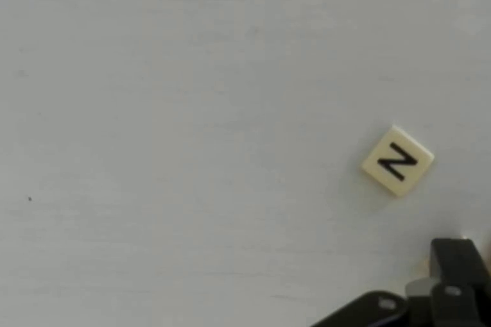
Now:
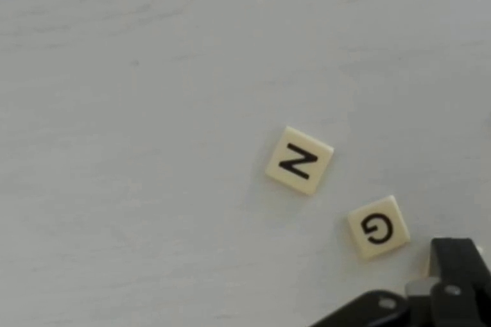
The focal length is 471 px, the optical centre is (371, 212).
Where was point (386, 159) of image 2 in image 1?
[482, 175]
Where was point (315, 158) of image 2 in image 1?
[415, 161]
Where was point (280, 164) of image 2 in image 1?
[378, 161]
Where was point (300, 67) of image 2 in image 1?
[419, 69]
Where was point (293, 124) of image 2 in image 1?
[399, 124]
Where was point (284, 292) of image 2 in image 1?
[351, 285]
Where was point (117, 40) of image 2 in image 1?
[242, 7]
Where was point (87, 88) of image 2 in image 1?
[201, 49]
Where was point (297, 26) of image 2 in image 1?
[426, 28]
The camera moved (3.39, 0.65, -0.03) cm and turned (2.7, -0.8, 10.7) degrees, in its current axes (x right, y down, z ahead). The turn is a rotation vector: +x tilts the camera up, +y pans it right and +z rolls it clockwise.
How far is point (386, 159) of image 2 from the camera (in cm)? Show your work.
In image 1: (482, 175)
Lens distortion: small
Corrected for the turn = (482, 175) rotated by (-2.7, 0.8, -10.7) degrees = (482, 177)
Disparity in x = 482 − 386 = 96 px
Pixels from centre = 482 − 371 = 111 px
Depth = (focal length × move right − pixels from centre × move ahead) / disparity = (471 × 3.39 − 111 × (-0.03)) / 96 = (1596.69 − (-3.33)) / 96 = 1600.02 / 96 = 16.7 cm
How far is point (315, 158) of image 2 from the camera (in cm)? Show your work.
In image 1: (415, 161)
Lens distortion: small
Corrected for the turn = (415, 161) rotated by (-2.7, 0.8, -10.7) degrees = (413, 175)
Disparity in x = 413 − 315 = 98 px
Pixels from centre = 413 − 371 = 42 px
Depth = (focal length × move right − pixels from centre × move ahead) / disparity = (471 × 3.39 − 42 × (-0.03)) / 98 = (1596.69 − (-1.26)) / 98 = 1597.95 / 98 = 16.3 cm
